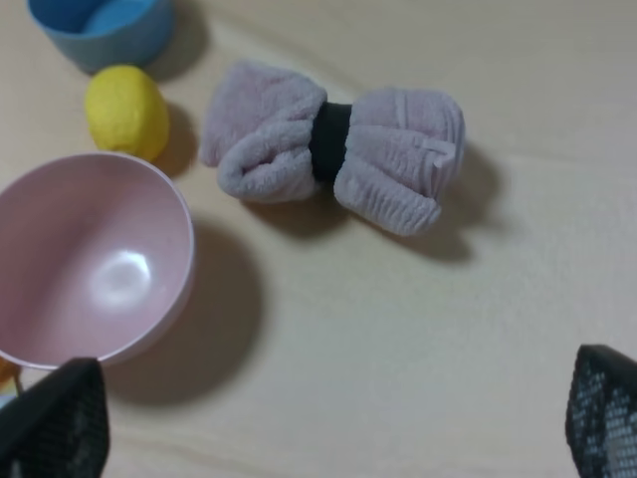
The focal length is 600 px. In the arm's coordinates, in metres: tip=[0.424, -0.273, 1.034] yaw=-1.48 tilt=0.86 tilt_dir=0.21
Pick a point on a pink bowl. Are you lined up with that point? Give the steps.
Pink bowl: at (85, 259)
Spot straight below the gripper: below the image
Offset right in the image ~ -0.204 m
Offset up in the image ~ 0.164 m
Image right, in the arm's axes = (cos(yaw), sin(yaw)) = (cos(-1.48), sin(-1.48)) = (0.091, -0.996)
Image up, in the arm's axes = (-sin(yaw), cos(yaw)) = (0.996, 0.091)
Move = offset right * image right + offset up * image up = -0.204 * (0.091, -0.996) + 0.164 * (0.996, 0.091) = (0.145, 0.218) m
Goal = tip + move = (0.424, -0.273) + (0.145, 0.218) = (0.569, -0.055) m
Distance to move = sqrt(0.145**2 + 0.218**2) = 0.262 m
Lined up (within 0.02 m)? 0.262 >= 0.02, so no
